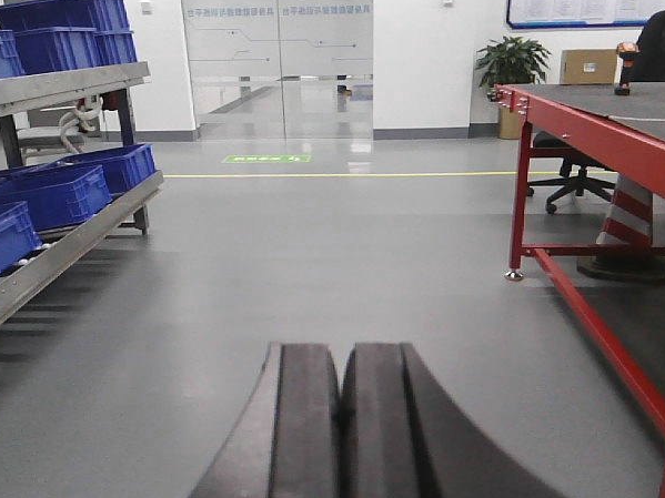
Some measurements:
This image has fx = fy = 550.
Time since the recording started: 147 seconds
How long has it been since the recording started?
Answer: It has been 147 seconds since the recording started.
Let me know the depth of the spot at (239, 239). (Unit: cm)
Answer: 290 centimetres.
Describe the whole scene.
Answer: This is an indoor work area with a wide, smooth grey floor. Blue bins sit on a sloped metal rack on the left, and a red-framed workbench stands on the right with a black chair behind it. In the background there are white walls, a glass partition and a green potted plant.
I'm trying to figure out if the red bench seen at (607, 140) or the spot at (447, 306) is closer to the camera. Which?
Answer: The red bench seen at (607, 140).
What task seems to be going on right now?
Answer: No clear task is under way, as the gripper is just facing an open floor and isn't holding anything.
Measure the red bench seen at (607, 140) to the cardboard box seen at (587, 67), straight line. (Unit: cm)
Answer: 123 centimetres.
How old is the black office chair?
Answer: I can't tell the chair's age from a photo.
